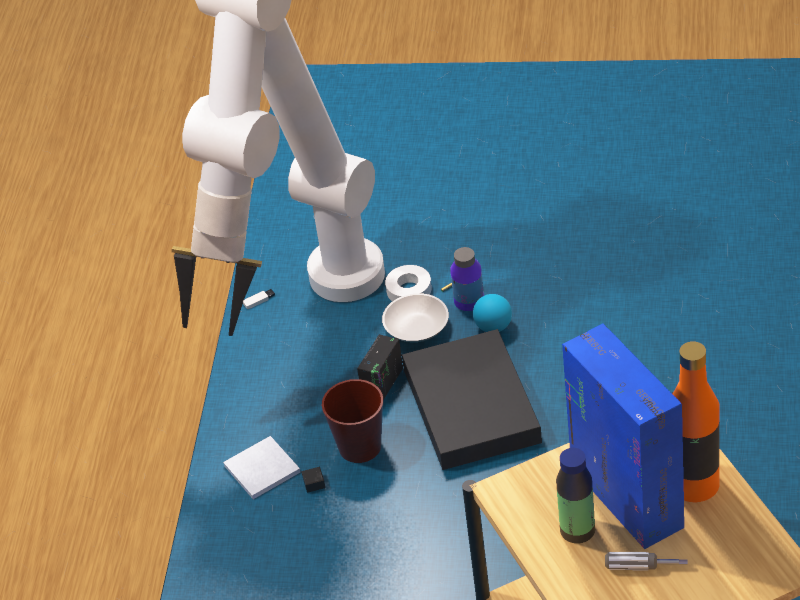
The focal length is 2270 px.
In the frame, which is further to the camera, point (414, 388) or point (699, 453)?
point (414, 388)

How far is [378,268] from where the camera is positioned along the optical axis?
3363mm

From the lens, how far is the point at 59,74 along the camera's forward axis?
484.8 centimetres

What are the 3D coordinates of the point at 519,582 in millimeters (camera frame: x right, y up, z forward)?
(155, -366, 2939)

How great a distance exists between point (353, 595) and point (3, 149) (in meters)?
2.001

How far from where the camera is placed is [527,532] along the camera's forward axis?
271.8 cm

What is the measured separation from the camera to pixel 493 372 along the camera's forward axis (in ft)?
10.452

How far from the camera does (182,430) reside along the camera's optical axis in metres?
4.068

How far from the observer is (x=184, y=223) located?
4.466 meters

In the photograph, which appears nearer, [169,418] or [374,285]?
[374,285]

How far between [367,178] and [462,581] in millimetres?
630

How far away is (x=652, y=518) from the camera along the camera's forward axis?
265.1 centimetres

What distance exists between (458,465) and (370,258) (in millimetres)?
411

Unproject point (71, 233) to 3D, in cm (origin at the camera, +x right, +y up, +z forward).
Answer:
(-64.9, 13.1, 447.8)

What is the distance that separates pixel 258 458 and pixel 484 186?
2.078 feet

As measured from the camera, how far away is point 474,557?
286.5cm

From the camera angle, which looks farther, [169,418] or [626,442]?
[169,418]
